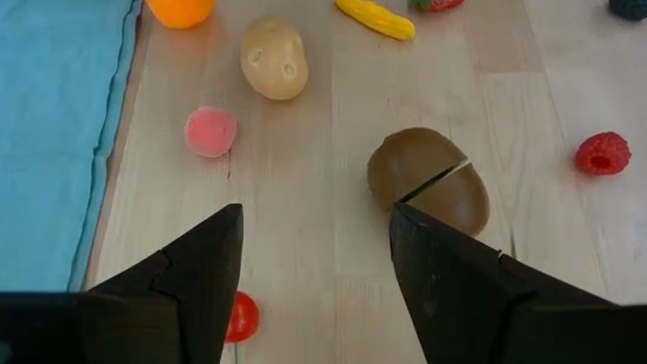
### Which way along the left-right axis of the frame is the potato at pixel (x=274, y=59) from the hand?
left

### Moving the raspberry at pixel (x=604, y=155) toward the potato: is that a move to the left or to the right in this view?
left

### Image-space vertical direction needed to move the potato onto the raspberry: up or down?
down

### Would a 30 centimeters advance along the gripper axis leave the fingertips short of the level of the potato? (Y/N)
N

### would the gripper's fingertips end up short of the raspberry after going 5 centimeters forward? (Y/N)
Y

